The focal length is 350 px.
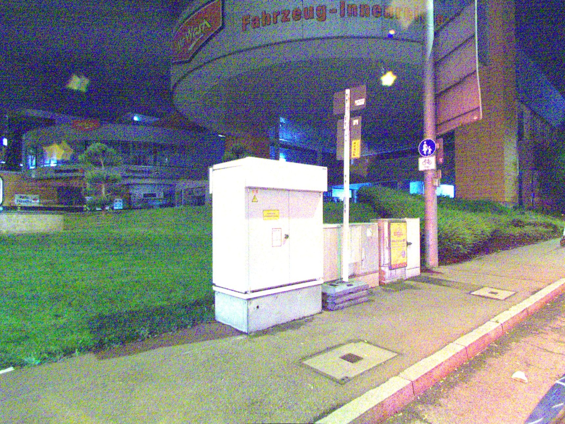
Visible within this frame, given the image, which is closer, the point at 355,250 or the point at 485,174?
the point at 355,250

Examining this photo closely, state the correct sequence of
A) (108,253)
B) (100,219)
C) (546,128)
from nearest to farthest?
(108,253), (100,219), (546,128)

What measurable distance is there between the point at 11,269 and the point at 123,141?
4893cm

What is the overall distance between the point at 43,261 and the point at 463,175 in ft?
87.6

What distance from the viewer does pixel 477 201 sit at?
20798 millimetres

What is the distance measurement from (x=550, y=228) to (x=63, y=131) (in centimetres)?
5446

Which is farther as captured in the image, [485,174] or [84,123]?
[84,123]

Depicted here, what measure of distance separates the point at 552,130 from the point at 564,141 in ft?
49.2

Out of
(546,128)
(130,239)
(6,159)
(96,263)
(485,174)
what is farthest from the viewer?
(6,159)

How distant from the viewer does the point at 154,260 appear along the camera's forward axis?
620cm

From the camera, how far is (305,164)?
4.40 meters

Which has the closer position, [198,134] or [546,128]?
[546,128]

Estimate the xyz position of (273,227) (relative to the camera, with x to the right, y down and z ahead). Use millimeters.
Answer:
(-109, 180, 4144)

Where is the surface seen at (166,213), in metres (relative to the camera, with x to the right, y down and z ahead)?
(-3.92, 0.06, 11.86)

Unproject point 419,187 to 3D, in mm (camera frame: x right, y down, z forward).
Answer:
(25492, -4434, 64956)

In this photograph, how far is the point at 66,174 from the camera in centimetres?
4804

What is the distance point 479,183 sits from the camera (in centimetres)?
2482

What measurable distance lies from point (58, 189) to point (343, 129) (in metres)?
63.6

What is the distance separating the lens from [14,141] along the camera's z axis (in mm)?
53058

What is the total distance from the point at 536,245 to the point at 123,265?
14.6 m

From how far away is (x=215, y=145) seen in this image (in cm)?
5479

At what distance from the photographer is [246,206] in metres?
3.91

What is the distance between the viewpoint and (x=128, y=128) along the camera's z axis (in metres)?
48.2
